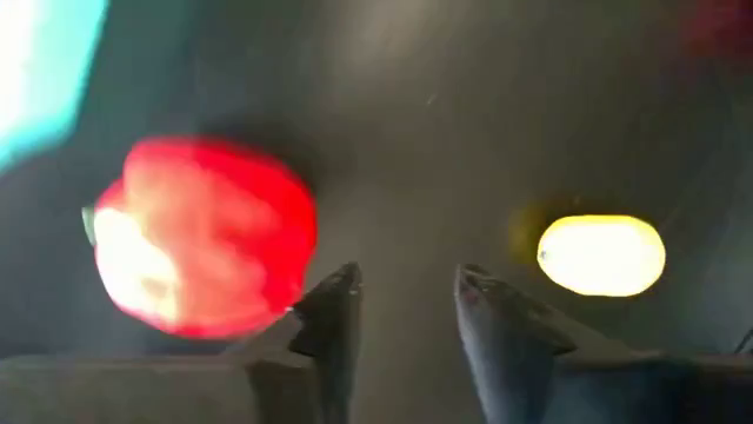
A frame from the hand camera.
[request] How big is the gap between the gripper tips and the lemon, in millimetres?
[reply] 151 mm
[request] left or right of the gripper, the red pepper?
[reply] Left
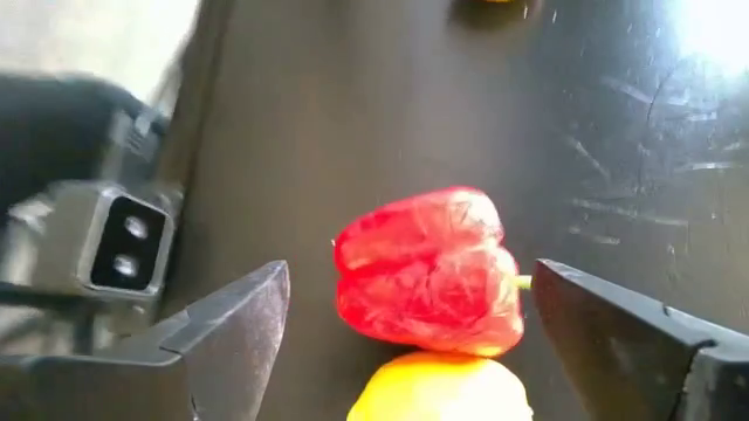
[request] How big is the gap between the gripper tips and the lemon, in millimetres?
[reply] 58 mm
